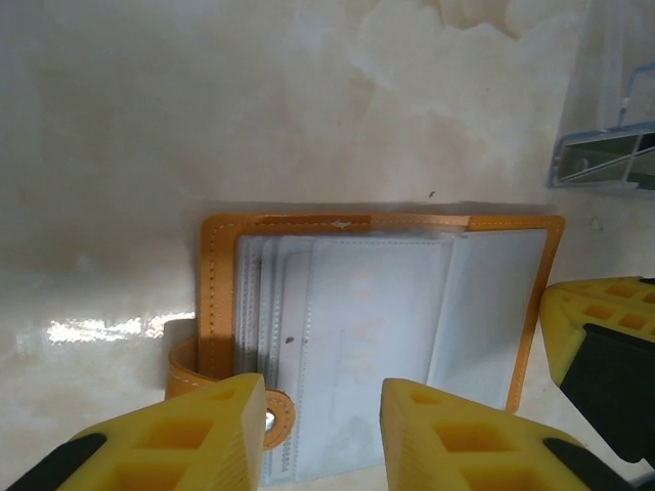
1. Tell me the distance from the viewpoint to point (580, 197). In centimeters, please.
Close to 19.0 centimeters.
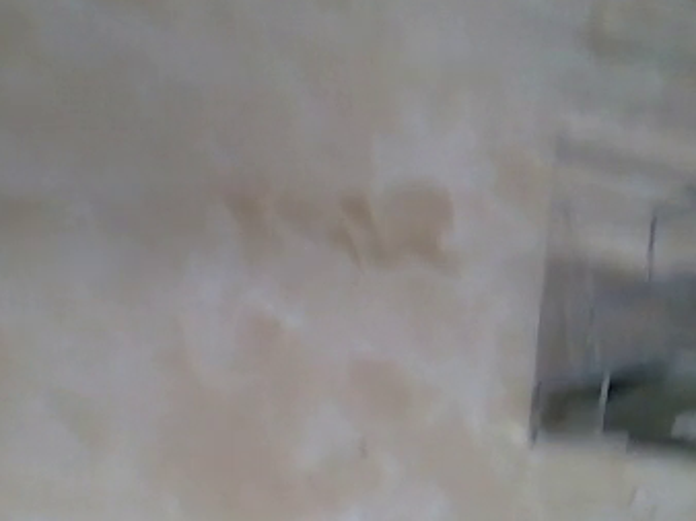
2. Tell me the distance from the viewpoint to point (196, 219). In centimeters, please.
Close to 23.7 centimeters.
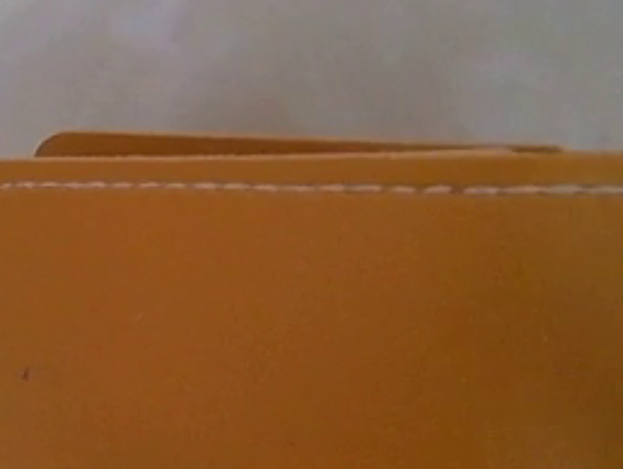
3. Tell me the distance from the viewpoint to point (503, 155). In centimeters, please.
Close to 7.9 centimeters.
